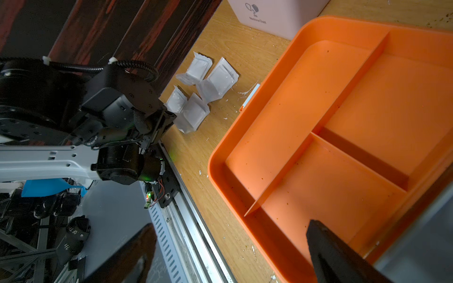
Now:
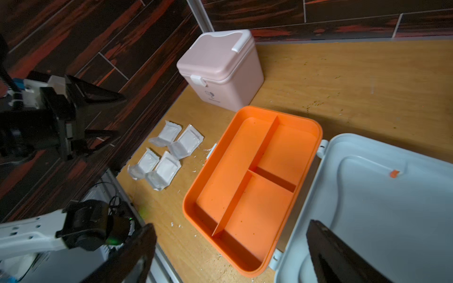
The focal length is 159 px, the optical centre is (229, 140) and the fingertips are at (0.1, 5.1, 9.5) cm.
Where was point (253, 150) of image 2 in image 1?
[323, 100]
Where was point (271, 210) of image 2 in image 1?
[342, 201]
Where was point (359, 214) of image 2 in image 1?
out of view
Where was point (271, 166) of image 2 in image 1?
[354, 131]
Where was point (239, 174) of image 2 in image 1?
[294, 137]
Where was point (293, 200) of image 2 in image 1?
[406, 204]
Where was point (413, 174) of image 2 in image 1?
out of view
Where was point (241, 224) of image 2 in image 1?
[287, 208]
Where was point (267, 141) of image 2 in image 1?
[352, 85]
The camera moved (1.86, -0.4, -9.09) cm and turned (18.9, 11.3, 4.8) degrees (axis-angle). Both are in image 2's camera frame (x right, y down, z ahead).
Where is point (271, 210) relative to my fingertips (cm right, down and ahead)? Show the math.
Same point in image 1: (342, 201)
Lens distortion: small
Corrected for the turn = (342, 201) rotated by (-18.9, -11.3, -4.8) degrees = (322, 249)
Parallax in x = 322 - 271 = 51 px
Pixels from centre = 322 - 229 = 93 px
Depth = (focal length · move right - pixels from centre · move ahead) / parallax = (159 · 1.86 - 93 · (-9.09)) / 51 = (295.74 - (-845.37)) / 51 = 1141.11 / 51 = 22.4 cm
Right of the camera ≈ 5.9 cm
Down from the camera ≈ 9.3 cm
From the fingertips = (right, down, depth) - fingertips = (5.9, 9.3, 22.4) - (0.1, 5.1, 9.5) = (5.8, 4.2, 12.9) cm
If I closed now, would that point be between the fingertips? no
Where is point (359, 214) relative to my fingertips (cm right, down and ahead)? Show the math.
Same point in image 1: out of view, so can't triangulate
Depth by eye ≈ 19.5 cm
Right of the camera ≈ 16.1 cm
Down from the camera ≈ 8.5 cm
From the fingertips = (right, down, depth) - fingertips = (16.1, 8.5, 19.5) - (0.1, 5.1, 9.5) = (16.0, 3.4, 10.0) cm
If I closed now, would that point be between the fingertips? no
